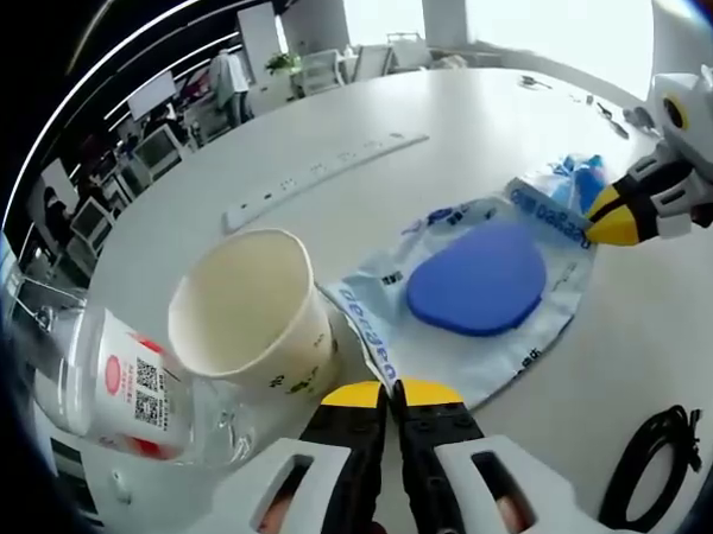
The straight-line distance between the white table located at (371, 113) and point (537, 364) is 49 cm.
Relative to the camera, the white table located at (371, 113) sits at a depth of 43 cm.
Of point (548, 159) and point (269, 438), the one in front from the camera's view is point (269, 438).
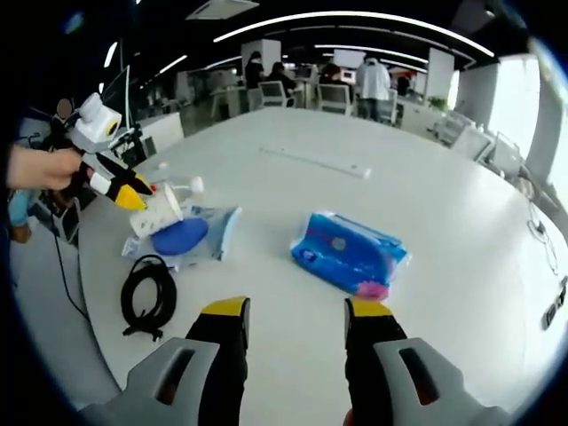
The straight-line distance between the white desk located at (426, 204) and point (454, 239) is 10 cm.
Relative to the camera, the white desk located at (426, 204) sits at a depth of 32 cm.
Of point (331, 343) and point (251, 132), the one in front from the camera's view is point (331, 343).
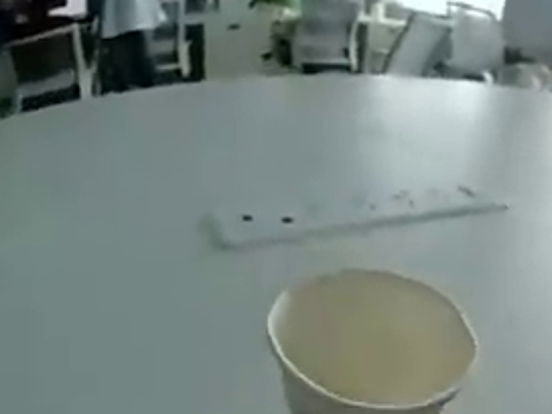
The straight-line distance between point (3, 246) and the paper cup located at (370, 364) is 34 cm.
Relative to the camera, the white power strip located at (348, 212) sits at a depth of 38 cm.
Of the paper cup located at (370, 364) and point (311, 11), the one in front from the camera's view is the paper cup located at (370, 364).
